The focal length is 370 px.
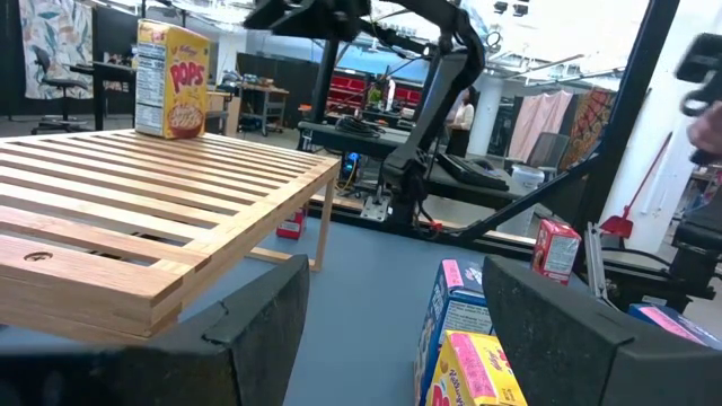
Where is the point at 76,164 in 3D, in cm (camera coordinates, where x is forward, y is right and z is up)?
(26.4, -21.1, 3.1)

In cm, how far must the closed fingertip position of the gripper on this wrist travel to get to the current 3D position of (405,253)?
57.0

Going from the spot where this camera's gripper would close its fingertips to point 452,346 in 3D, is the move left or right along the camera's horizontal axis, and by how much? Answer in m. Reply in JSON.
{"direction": "right", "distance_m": 0.044}

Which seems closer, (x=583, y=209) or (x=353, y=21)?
(x=353, y=21)

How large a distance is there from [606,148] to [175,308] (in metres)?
0.772

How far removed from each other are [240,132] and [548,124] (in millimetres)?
3933

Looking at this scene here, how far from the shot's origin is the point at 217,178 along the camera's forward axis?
0.297 metres

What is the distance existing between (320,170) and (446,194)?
2.603 feet

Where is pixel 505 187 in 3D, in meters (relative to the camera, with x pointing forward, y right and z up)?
(1.136, 0.441, 0.059)

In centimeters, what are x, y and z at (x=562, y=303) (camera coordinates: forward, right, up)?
(7.3, 4.0, -2.0)

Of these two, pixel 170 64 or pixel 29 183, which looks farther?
pixel 170 64

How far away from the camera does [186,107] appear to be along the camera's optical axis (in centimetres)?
43.5

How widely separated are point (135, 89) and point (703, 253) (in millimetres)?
997

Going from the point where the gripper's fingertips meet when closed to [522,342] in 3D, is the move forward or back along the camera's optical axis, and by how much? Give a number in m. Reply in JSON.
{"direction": "back", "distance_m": 0.025}

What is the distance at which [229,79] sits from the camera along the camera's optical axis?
4579 millimetres

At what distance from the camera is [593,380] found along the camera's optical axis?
6.2 cm

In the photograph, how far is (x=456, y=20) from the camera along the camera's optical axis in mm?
658

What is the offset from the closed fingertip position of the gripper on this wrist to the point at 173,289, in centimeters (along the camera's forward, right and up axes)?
(3.5, -8.6, -1.4)

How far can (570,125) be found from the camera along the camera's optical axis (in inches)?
180.34

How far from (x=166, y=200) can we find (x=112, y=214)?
4.7 cm

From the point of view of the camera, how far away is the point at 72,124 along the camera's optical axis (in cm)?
369.7

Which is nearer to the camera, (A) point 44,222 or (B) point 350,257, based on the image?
(A) point 44,222

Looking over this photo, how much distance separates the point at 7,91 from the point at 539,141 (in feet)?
18.758

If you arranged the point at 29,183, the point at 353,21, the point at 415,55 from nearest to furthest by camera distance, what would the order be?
the point at 29,183
the point at 353,21
the point at 415,55

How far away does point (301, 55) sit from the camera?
466.8 cm

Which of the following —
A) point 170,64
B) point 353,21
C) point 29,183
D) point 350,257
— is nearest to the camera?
point 29,183

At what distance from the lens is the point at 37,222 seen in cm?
16.7
